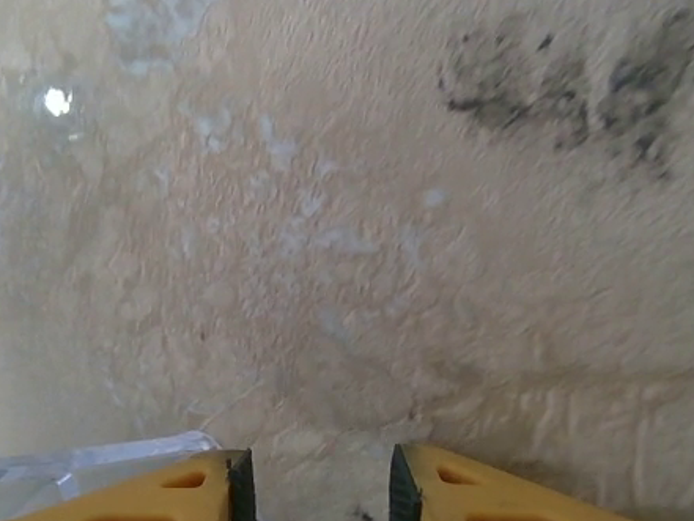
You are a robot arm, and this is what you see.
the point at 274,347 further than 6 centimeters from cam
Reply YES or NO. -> YES
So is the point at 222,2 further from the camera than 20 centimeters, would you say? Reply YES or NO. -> NO
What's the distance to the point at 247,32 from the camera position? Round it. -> 10 centimeters
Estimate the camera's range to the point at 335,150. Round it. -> 9 centimeters
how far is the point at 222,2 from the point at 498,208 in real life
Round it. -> 6 centimeters
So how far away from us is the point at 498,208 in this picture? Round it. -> 8 centimeters
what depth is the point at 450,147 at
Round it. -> 8 centimeters
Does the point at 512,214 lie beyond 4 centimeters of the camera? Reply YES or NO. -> YES
